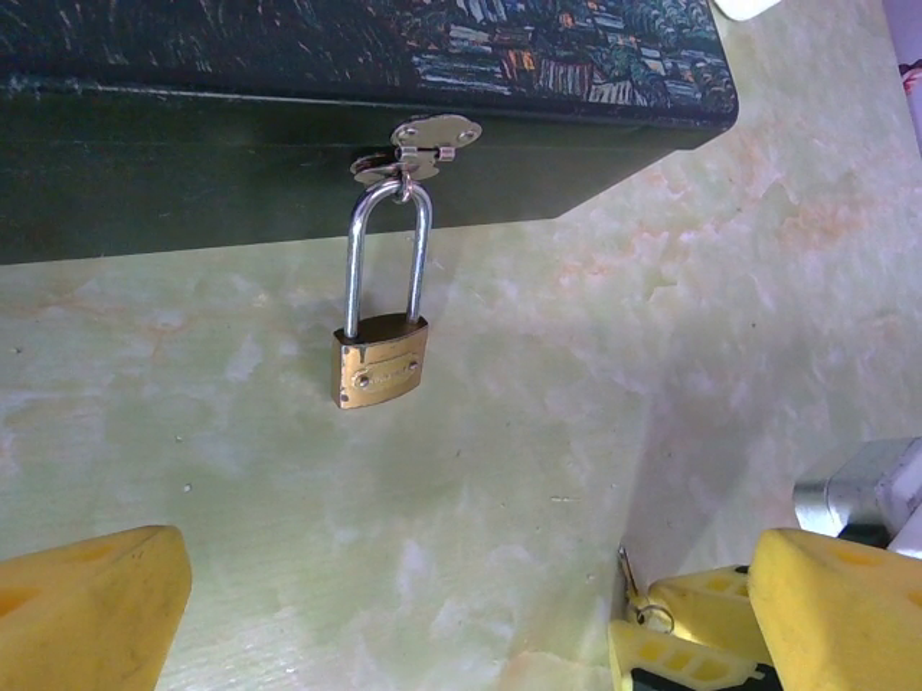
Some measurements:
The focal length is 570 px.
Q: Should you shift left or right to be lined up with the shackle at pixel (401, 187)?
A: Left, as far as I can tell.
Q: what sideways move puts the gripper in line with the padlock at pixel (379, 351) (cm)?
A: Roughly 2.7 centimetres to the left.
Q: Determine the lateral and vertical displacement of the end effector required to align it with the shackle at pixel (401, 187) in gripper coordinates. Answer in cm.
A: Shift 1.8 centimetres to the left and 3.8 centimetres up.
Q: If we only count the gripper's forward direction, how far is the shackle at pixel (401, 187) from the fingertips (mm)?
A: It's 75 millimetres.
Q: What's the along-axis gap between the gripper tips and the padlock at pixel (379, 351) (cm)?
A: About 7.8 centimetres.
